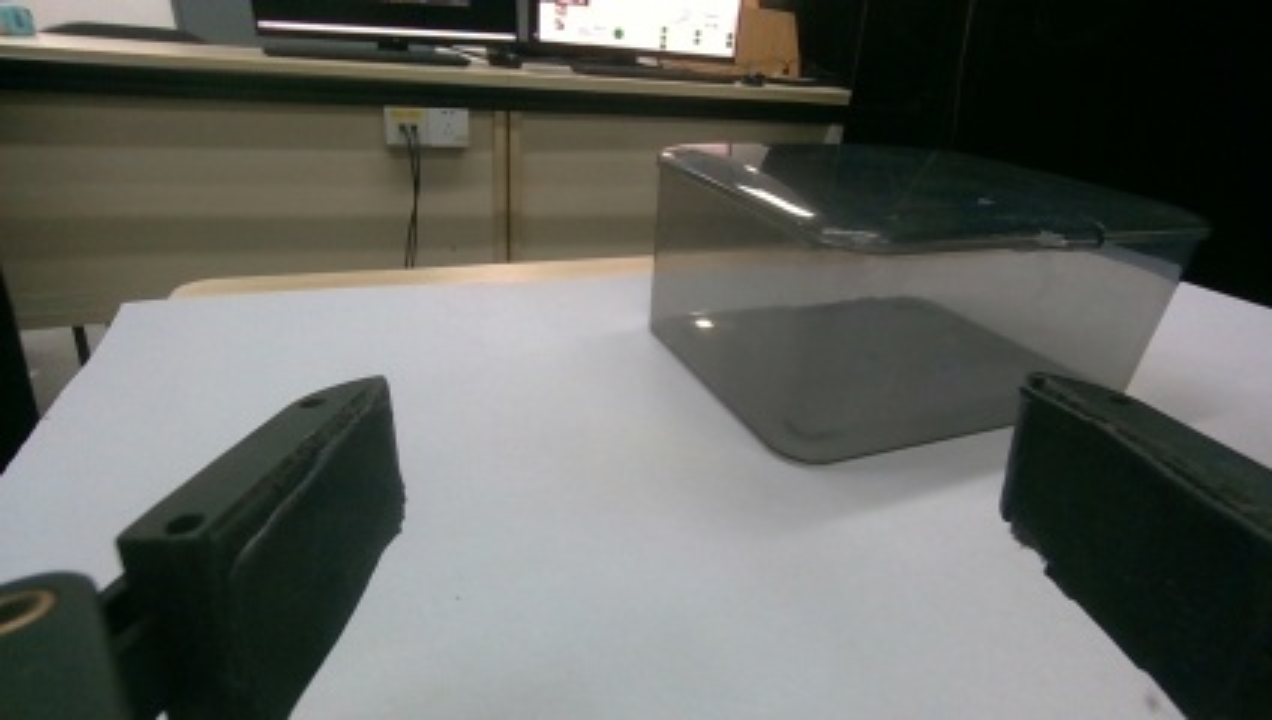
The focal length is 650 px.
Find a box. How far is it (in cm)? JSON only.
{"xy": [901, 322], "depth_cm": 25.4}
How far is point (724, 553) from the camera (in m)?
0.227
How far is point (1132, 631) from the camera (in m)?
0.073
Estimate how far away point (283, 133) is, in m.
1.265
